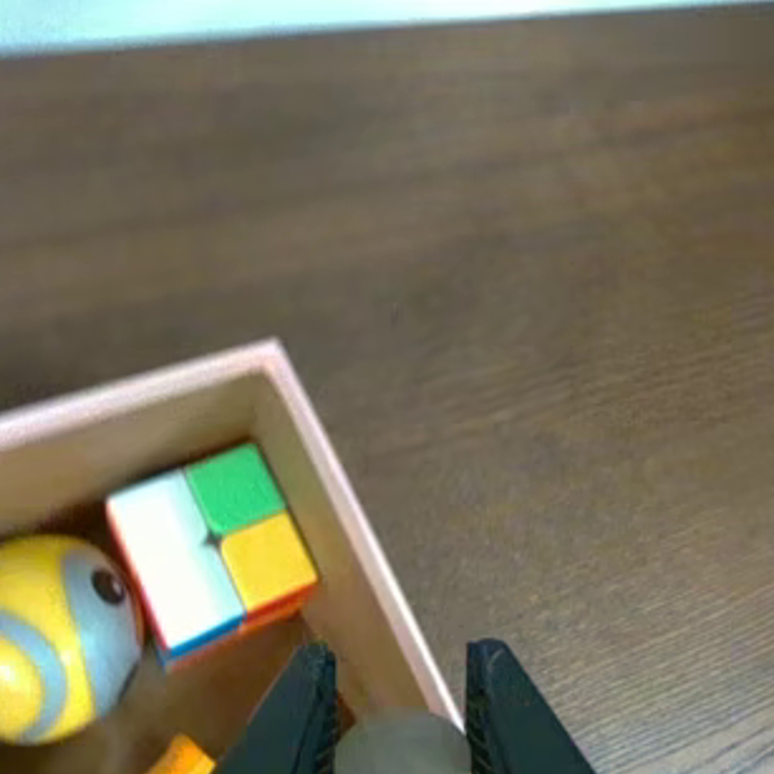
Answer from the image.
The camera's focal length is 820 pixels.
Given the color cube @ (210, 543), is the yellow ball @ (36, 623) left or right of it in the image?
left
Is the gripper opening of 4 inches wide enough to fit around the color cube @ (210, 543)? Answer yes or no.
yes
